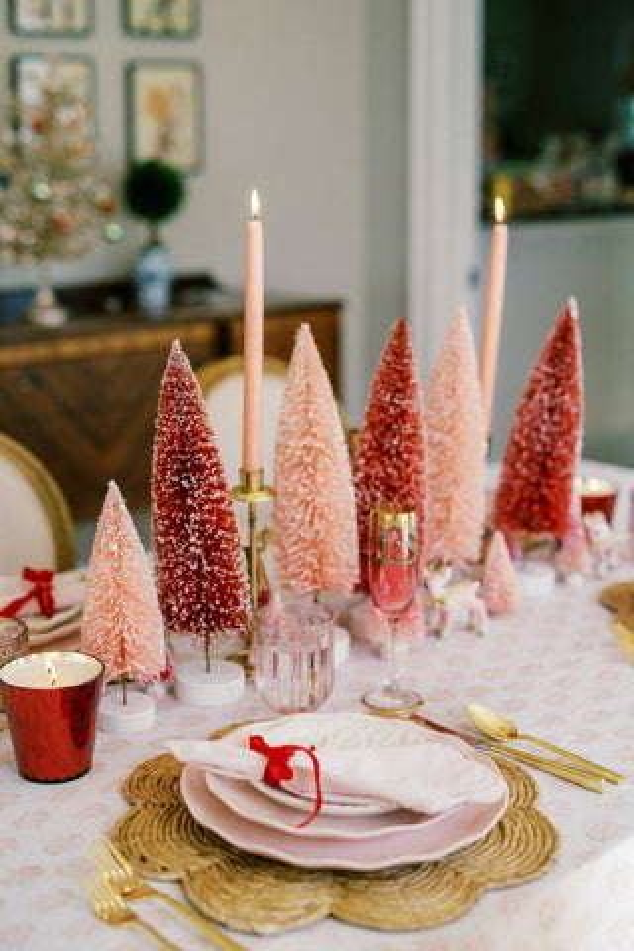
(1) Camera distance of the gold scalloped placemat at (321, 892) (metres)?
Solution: I'd estimate 1.508 metres.
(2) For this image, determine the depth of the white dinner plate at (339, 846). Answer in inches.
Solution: 61.3 inches.
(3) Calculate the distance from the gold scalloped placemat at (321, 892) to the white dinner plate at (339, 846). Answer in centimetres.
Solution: It comes to 5.8 centimetres.
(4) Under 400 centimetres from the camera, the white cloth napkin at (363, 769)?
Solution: yes
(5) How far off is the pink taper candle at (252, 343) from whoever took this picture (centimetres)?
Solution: Around 182.1 centimetres.
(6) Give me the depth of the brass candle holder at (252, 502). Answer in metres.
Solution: It's roughly 1.859 metres from the lens.
